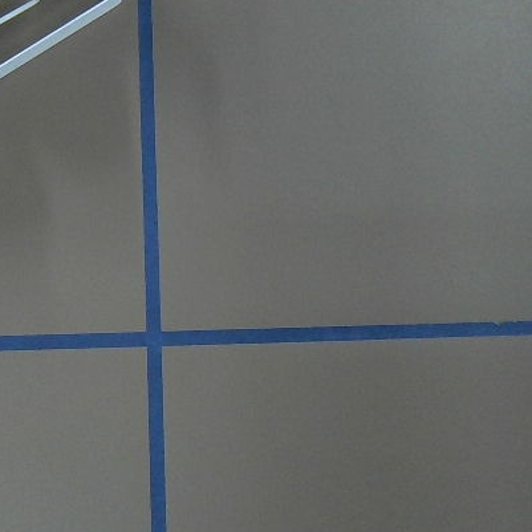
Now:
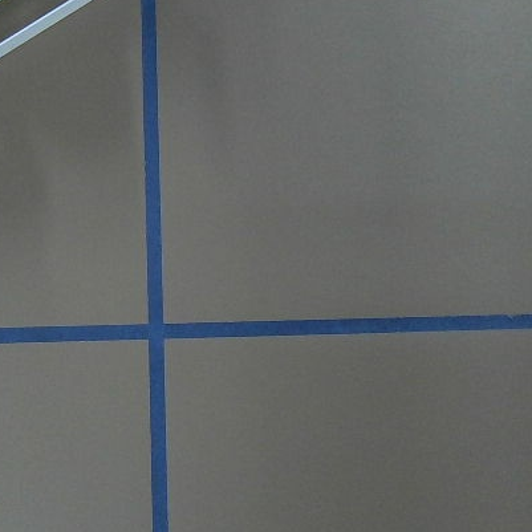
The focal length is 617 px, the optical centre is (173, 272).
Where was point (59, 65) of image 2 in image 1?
[59, 83]
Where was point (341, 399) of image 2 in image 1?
[334, 405]
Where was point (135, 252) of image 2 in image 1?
[134, 262]
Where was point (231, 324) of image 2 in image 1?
[226, 331]
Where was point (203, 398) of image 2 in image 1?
[200, 404]
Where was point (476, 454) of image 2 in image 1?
[467, 458]
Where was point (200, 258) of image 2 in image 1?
[196, 267]
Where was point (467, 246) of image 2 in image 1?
[455, 255]
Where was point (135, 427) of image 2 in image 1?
[134, 432]
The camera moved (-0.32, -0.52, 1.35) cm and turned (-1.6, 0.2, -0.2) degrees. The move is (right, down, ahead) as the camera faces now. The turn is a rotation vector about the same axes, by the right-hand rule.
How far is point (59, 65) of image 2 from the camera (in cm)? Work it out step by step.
Same point in image 1: (59, 83)
Lens distortion: small
Corrected for the turn = (59, 83) rotated by (1.6, -0.2, 0.2) degrees = (56, 63)
Disparity in x = 56 - 59 = -3 px, too small to triangulate
Depth ≈ 40.7 cm
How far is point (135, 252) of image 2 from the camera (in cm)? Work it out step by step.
Same point in image 1: (134, 262)
Lens distortion: small
Corrected for the turn = (134, 262) rotated by (1.6, -0.2, 0.2) degrees = (132, 245)
Disparity in y = 245 - 252 = -7 px, too small to triangulate
Depth ≈ 40.1 cm
